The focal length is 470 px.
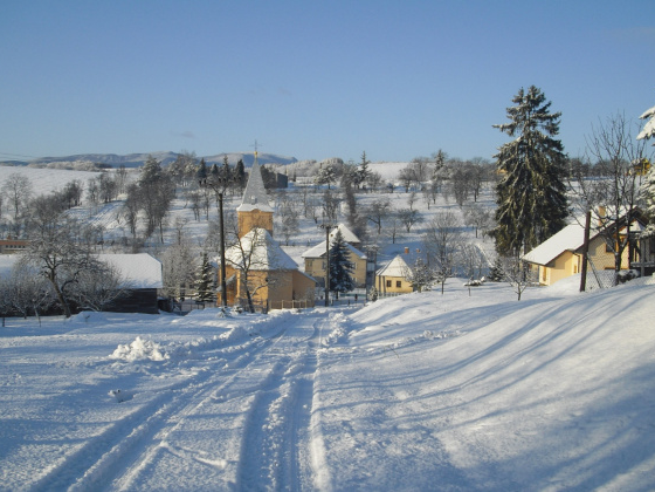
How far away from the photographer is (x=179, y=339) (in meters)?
12.2

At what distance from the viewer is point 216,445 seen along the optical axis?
524cm

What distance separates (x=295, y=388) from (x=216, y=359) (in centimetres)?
309

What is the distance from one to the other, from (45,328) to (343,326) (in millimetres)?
10733

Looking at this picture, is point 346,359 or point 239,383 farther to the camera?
point 346,359

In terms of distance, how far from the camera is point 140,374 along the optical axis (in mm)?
8352

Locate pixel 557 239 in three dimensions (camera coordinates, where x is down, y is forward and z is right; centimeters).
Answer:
(-47, 3515, 1729)

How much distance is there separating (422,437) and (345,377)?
124 inches

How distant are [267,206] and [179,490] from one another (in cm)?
4565

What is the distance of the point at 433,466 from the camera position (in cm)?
471

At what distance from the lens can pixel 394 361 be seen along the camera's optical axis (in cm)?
979

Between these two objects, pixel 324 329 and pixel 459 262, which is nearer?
pixel 324 329

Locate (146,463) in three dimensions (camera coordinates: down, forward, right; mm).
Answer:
(2174, 4708, -1810)

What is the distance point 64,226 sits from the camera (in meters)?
25.5

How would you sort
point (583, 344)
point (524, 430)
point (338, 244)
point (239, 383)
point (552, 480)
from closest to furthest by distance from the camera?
point (552, 480)
point (524, 430)
point (583, 344)
point (239, 383)
point (338, 244)

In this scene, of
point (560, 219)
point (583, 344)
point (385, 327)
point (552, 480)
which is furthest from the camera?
point (560, 219)

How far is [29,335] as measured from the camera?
1315 cm

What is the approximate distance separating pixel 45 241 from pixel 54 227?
1.19m

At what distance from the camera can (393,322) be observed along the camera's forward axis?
701 inches

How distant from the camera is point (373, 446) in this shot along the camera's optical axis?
5238 mm

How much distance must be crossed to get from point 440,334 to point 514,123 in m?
29.7

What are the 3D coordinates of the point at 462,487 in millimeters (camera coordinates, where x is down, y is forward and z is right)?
(2204, 4268, 1232)

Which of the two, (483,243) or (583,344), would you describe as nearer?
(583,344)
